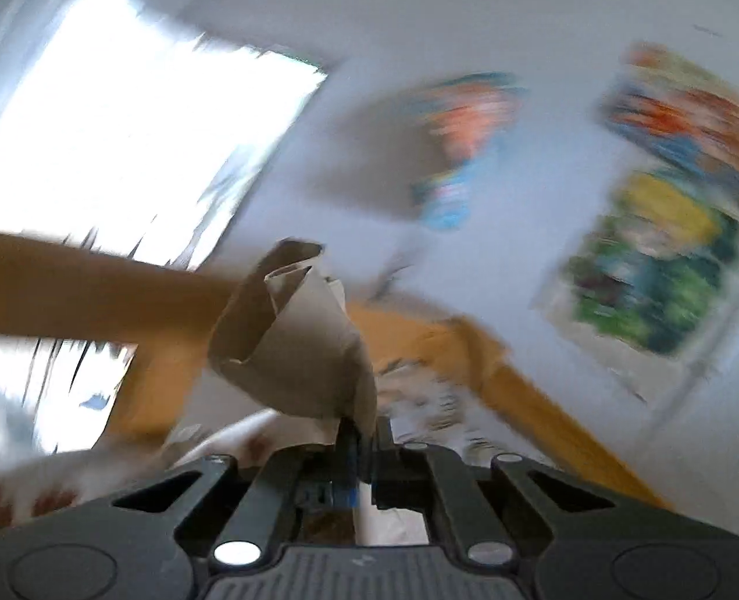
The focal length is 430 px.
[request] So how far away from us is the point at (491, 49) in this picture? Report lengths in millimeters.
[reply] 794 mm
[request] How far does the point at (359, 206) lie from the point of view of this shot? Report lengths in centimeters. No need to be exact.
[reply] 88 cm
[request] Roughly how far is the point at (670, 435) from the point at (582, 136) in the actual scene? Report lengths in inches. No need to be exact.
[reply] 21 in
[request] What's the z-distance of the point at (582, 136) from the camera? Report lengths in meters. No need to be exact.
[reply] 0.69 m
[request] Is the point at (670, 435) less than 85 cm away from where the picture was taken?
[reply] yes
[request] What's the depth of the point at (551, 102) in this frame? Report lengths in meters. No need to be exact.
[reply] 0.72 m
